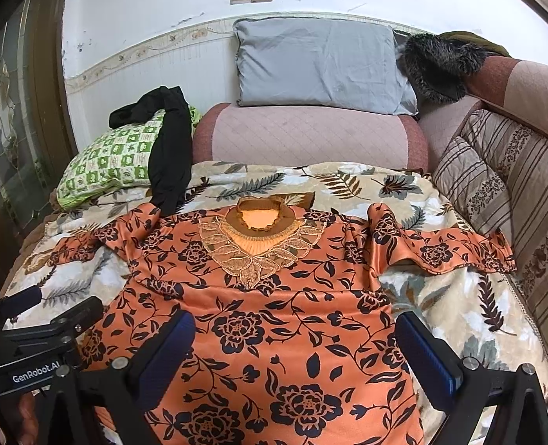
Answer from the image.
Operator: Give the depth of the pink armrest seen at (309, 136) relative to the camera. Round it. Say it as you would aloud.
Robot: twenty-eight inches
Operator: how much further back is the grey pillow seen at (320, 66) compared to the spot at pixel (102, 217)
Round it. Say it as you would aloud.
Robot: four inches
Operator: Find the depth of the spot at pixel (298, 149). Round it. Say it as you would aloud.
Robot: twenty-eight inches
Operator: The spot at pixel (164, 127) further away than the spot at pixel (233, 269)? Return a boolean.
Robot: true
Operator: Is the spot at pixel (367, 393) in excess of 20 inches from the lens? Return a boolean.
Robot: false
